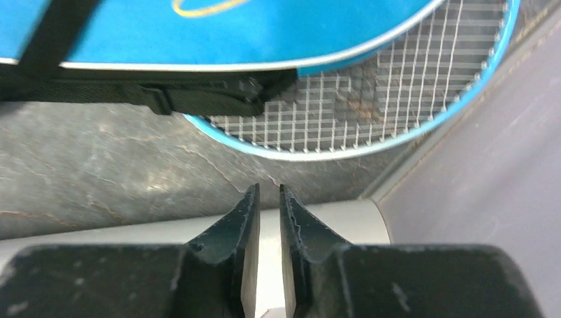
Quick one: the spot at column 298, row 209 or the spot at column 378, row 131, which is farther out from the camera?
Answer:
The spot at column 378, row 131.
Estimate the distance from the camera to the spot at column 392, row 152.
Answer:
23.8 cm from the camera.
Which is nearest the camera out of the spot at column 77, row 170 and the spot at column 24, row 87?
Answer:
The spot at column 24, row 87 is nearer.
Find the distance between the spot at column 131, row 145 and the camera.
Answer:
21.4 cm or so.
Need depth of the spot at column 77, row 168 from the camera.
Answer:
Looks like 21.5 cm.
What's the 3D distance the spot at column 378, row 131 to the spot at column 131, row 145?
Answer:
Around 18.2 cm.
